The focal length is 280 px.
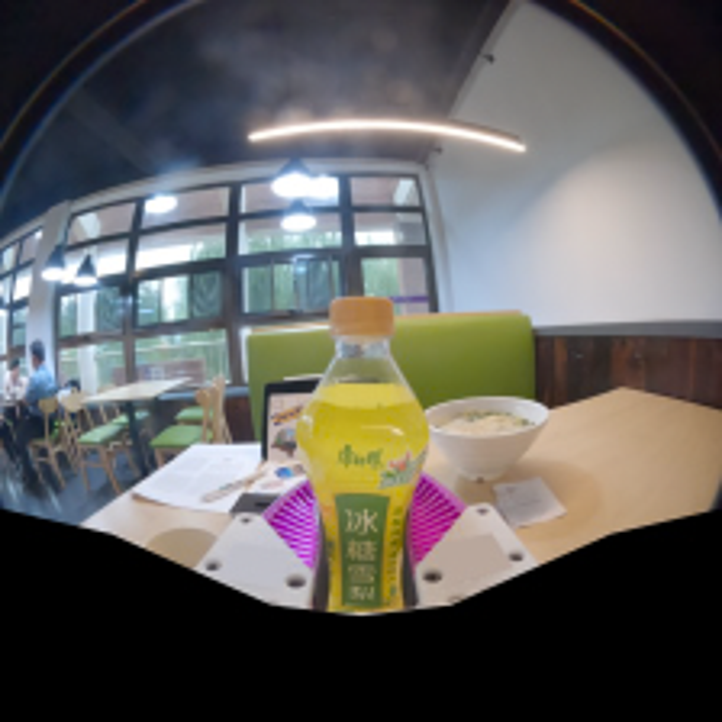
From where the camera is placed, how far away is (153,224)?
2332 mm

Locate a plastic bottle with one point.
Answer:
(362, 452)

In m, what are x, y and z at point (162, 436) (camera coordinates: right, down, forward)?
(-1.393, 0.539, 1.535)

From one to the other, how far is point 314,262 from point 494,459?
2900mm

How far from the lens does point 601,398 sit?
0.593 metres

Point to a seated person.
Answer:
[33,381]

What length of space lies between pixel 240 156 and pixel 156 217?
1.248 meters

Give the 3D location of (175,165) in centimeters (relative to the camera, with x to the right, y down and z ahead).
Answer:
(-211.4, -218.5, 200.2)

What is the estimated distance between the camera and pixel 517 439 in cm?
27.3

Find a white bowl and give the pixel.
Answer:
(488, 430)

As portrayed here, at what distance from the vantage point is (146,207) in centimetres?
225.9

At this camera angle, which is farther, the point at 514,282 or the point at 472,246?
the point at 472,246

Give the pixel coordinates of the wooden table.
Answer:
(630, 452)

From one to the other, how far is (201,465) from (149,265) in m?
3.178

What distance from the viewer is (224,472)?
428 mm

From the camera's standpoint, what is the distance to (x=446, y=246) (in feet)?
9.084

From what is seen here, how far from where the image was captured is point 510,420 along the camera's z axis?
365mm

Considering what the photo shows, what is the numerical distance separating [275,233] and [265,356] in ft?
7.264

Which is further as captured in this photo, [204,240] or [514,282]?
[204,240]

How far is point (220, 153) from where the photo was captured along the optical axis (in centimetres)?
212.2
